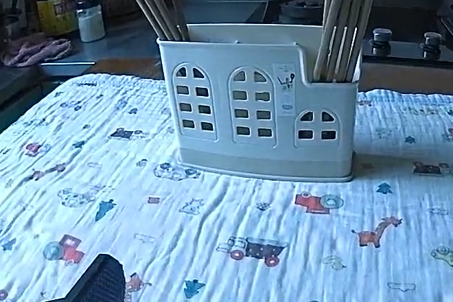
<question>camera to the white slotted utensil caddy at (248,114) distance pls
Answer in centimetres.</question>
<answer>40.4 centimetres</answer>
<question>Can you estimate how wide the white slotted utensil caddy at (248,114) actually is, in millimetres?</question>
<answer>185 millimetres</answer>
